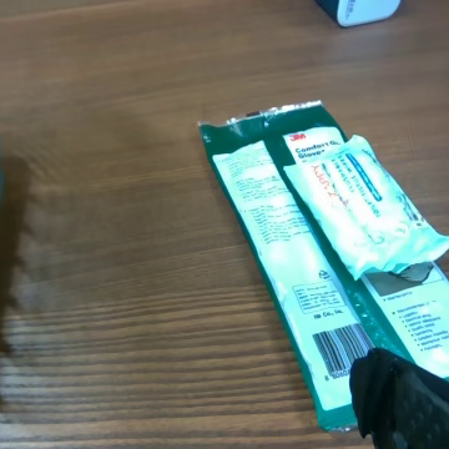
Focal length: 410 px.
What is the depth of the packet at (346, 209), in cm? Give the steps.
Real size ~ 6.7 cm
Edge pixels: (323, 230), (388, 173)
Size in pixels = sqrt((388 - 323)**2 + (230 - 173)**2) = 86 px
Depth = focal length * real size / size in pixels = 410 * 6.7 / 86 = 31.9 cm
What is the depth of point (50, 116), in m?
0.47
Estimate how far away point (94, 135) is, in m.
0.44
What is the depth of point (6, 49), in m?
0.56
